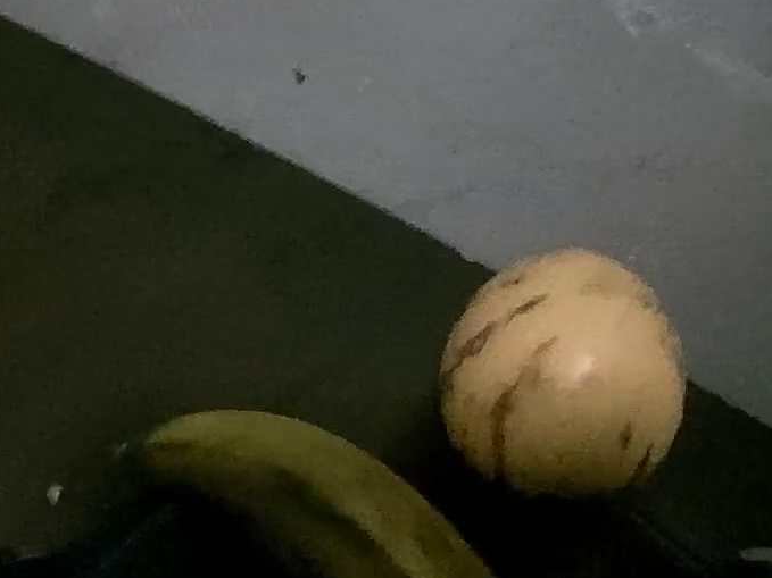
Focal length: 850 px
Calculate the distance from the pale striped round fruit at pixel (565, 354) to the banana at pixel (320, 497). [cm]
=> Approximately 5.2 centimeters.
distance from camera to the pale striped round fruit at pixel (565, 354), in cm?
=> Approximately 15.5 centimeters.
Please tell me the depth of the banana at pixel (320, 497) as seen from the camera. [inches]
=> Approximately 5.7 inches.
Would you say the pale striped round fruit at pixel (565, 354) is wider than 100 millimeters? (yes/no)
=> No.
